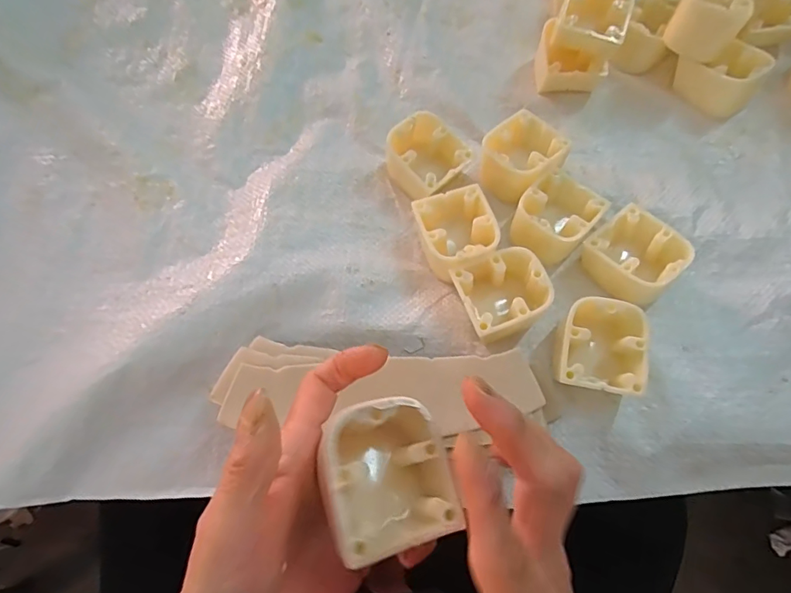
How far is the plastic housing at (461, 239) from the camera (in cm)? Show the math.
Edges: (425, 197), (450, 282)
Physical span ≈ 6.2 cm
Span in the image = sqrt((450 - 425)^2 + (282 - 197)^2) = 89 px
Focal length ≈ 470 px
Distance from the camera = focal length * physical span / span in the image = 470 * 6.2 / 89 = 32.7 cm
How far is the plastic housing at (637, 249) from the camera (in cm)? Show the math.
Edges: (668, 225), (604, 291)
Physical span ≈ 6.3 cm
Span in the image = sqrt((668 - 604)^2 + (291 - 225)^2) = 92 px
Distance from the camera = focal length * physical span / span in the image = 470 * 6.3 / 92 = 32.2 cm
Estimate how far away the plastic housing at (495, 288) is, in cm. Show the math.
Edges: (465, 309), (548, 275)
Physical span ≈ 5.9 cm
Span in the image = sqrt((548 - 465)^2 + (309 - 275)^2) = 90 px
Distance from the camera = focal length * physical span / span in the image = 470 * 5.9 / 90 = 30.8 cm
